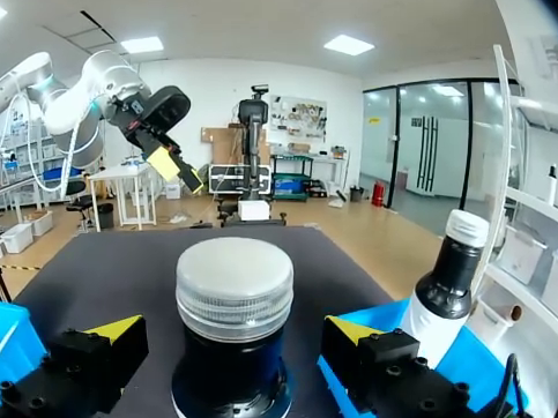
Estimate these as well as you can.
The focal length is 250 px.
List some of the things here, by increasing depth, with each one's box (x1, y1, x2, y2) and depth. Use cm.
black stool: [66, 180, 94, 233]; 212.8 cm
white storage bin: [31, 211, 53, 237]; 224.8 cm
white table: [89, 163, 156, 232]; 269.8 cm
cardboard box: [201, 127, 270, 165]; 378.2 cm
white storage bin: [165, 182, 181, 200]; 390.7 cm
red fire extinguisher: [371, 180, 385, 207]; 392.1 cm
pegboard: [269, 95, 327, 143]; 413.9 cm

